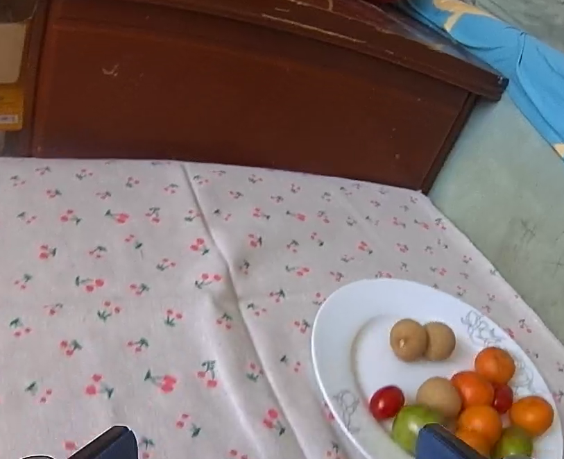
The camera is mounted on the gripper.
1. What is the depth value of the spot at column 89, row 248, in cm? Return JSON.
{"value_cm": 33.7}
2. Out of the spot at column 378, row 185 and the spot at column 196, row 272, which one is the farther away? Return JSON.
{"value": "spot at column 378, row 185"}
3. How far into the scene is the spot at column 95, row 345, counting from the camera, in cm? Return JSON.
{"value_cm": 27.4}
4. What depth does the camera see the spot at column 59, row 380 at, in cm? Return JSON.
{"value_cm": 24.8}
